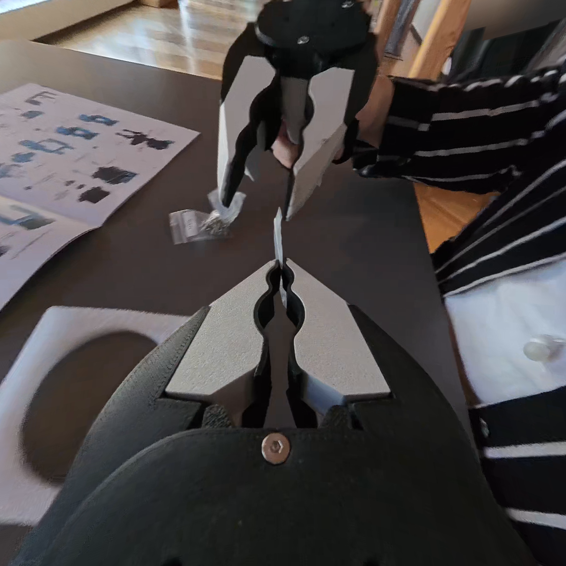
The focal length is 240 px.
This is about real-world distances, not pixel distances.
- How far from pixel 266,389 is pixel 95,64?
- I get 63.6 cm.
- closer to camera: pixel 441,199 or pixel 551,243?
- I'd say pixel 551,243.
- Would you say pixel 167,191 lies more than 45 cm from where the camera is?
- no
